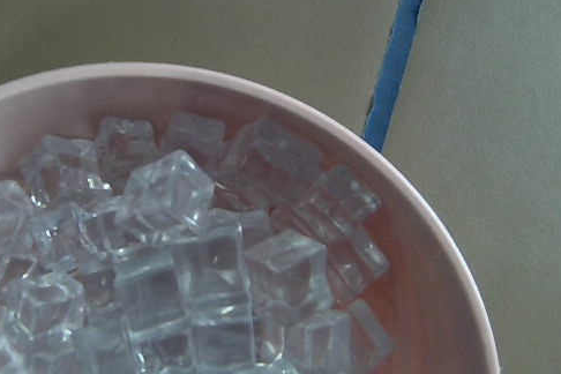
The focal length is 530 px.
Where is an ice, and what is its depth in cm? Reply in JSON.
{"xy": [290, 288], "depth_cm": 17.9}
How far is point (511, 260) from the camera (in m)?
0.241
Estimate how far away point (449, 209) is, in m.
0.239
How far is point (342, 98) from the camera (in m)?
0.236
